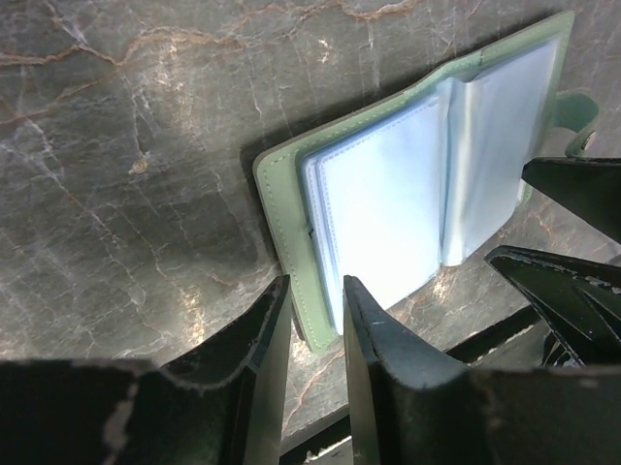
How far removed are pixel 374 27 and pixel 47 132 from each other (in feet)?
0.316

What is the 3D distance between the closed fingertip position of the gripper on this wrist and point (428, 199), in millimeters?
64

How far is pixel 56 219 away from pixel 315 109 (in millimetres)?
79

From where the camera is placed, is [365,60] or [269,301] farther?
[365,60]

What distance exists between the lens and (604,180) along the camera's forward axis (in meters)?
0.195

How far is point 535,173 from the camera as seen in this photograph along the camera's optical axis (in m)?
0.211

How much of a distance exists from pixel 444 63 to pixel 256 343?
126 millimetres

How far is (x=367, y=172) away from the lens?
5.82 inches

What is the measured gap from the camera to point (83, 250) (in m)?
0.114

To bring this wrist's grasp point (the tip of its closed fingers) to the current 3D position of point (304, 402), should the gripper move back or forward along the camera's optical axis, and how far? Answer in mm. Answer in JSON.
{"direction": "forward", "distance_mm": 64}

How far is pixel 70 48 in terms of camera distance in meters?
0.091

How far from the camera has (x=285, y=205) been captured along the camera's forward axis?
0.141m

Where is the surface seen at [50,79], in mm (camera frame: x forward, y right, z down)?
(92, -56, -33)

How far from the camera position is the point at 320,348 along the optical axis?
195 millimetres

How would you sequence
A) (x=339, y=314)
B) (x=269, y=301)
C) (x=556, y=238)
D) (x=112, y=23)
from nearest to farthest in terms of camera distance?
(x=112, y=23)
(x=269, y=301)
(x=339, y=314)
(x=556, y=238)

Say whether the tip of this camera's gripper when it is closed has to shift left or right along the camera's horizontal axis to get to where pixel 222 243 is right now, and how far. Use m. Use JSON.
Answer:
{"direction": "left", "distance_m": 0.031}

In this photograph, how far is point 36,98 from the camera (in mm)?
92

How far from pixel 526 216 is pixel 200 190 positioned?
213mm

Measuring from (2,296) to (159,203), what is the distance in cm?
4.5

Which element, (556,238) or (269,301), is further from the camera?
(556,238)

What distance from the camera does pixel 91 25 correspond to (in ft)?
0.301

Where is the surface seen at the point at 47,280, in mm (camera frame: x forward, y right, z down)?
(112, -70, 13)

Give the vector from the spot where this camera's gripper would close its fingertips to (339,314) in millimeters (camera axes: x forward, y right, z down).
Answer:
(34, 10, 17)

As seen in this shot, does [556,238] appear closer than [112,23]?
No

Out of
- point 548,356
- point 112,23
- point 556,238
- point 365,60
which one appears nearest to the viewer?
point 112,23

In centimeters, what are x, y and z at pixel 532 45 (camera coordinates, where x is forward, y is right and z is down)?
(17.4, 9.4, -7.9)

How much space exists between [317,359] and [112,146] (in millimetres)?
137
